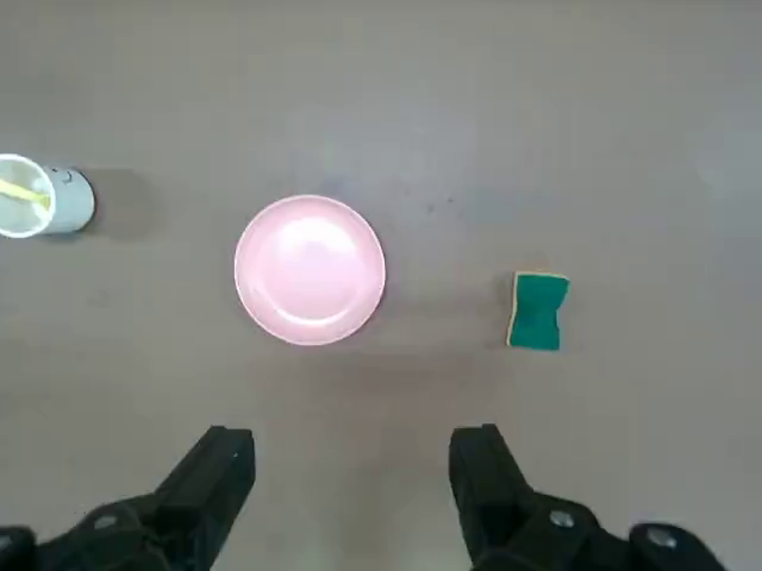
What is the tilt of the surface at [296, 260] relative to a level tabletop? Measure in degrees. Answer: About 1 degree.
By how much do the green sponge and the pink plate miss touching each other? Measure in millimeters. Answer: About 171 mm.
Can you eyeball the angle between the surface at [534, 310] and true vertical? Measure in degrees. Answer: About 88 degrees.
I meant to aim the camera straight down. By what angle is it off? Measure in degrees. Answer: About 7 degrees.
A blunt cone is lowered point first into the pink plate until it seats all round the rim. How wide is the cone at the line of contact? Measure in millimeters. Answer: About 187 mm.
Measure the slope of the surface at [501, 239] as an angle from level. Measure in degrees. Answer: About 0 degrees.
